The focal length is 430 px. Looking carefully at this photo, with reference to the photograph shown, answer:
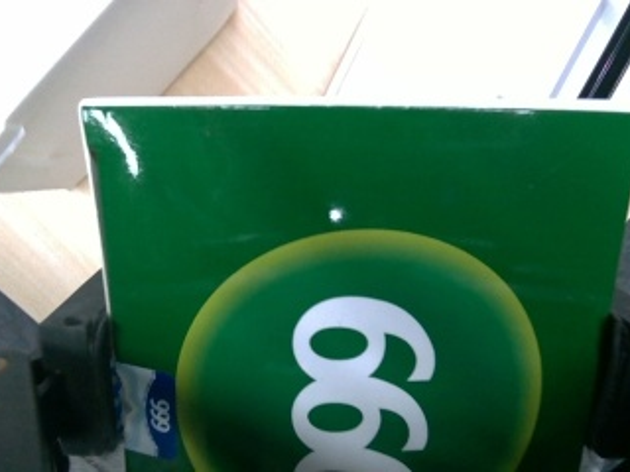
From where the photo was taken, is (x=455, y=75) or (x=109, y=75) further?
(x=455, y=75)

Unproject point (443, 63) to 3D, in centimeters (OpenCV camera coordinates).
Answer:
(7.8, -10.4, 26.2)

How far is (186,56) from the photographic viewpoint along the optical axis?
0.758ft

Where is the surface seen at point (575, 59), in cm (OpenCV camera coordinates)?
(16.2, -11.0, 27.2)

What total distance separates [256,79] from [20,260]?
7.02 inches

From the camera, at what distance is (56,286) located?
0.823 feet

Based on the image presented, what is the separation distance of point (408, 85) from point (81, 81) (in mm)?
181

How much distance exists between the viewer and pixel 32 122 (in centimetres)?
14.8

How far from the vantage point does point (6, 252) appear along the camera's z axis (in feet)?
0.80

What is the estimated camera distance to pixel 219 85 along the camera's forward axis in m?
0.25

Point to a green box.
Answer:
(363, 295)

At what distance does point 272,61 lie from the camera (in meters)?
0.25

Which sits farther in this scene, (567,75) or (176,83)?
(567,75)

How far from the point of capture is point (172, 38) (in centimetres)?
19.7

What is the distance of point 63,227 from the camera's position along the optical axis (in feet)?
0.81

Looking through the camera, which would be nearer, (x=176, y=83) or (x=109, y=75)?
(x=109, y=75)

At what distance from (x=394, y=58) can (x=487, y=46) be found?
0.06m

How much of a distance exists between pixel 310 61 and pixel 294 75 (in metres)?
0.01
